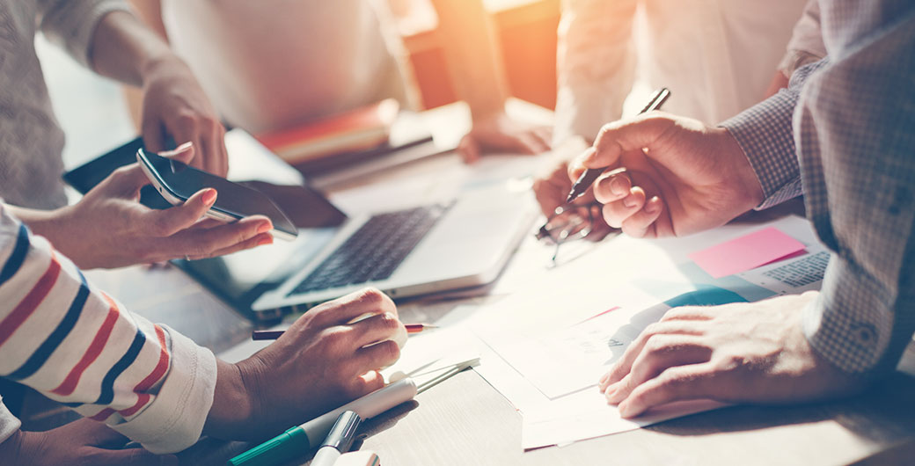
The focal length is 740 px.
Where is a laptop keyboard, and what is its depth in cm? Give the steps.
Pixel: (372, 249)
Opposite edges: (289, 294), (450, 205)
Size in pixels = √((450 − 289)² + (294 − 205)²) = 184 px
Physical size ≈ 16.3 cm
Depth = focal length × physical size / size in pixels = 740 × 16.3 / 184 = 65.6 cm
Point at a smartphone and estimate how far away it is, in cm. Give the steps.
Pixel: (226, 190)
Opposite edges: (136, 159), (297, 230)
Size in pixels = √((297 − 136)² + (230 − 159)²) = 176 px
Physical size ≈ 12.0 cm
Depth = focal length × physical size / size in pixels = 740 × 12.0 / 176 = 50.5 cm
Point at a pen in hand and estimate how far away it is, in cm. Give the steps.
Pixel: (278, 332)
Opposite edges: (251, 334), (437, 327)
Size in pixels = √((437 − 251)² + (334 − 327)²) = 186 px
Physical size ≈ 12.3 cm
Depth = focal length × physical size / size in pixels = 740 × 12.3 / 186 = 48.9 cm
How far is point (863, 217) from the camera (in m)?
0.319
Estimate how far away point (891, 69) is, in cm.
30.3
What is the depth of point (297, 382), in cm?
41.9
